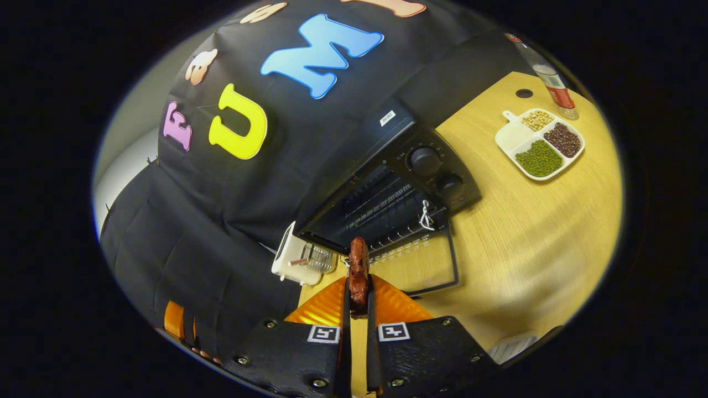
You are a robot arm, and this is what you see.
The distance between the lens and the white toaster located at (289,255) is 49.2 cm.
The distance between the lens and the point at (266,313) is 83.6 cm.
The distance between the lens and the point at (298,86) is 40.1 cm.
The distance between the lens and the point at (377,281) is 12.3 cm.
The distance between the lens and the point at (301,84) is 39.5 cm.
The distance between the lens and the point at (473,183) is 21.1 cm.
